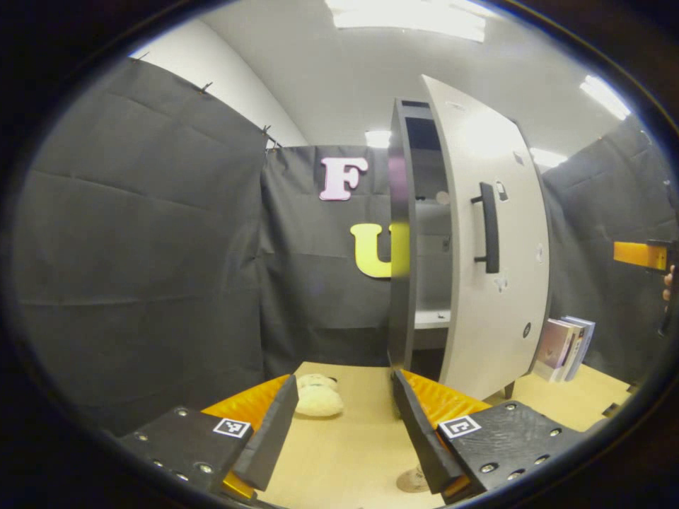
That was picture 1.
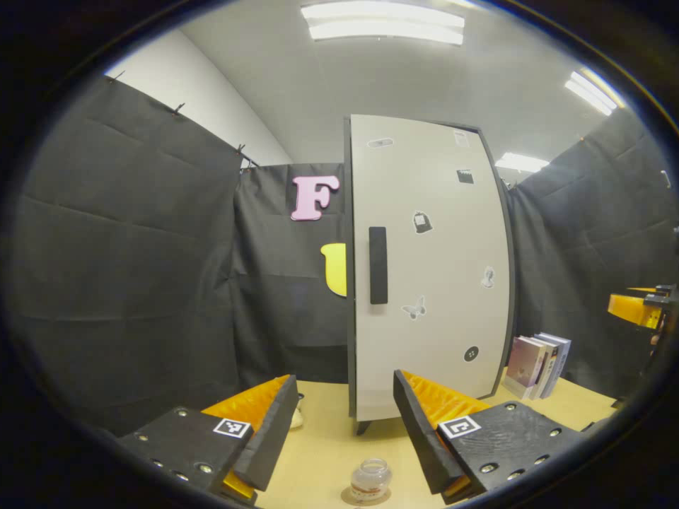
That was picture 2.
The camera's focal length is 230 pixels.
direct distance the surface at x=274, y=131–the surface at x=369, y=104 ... 1416 mm
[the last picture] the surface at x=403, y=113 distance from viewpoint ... 2170 mm
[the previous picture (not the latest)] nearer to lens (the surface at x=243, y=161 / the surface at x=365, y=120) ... the surface at x=243, y=161
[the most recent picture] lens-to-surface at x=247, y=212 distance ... 1255 mm
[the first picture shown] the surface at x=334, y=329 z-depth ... 1058 mm
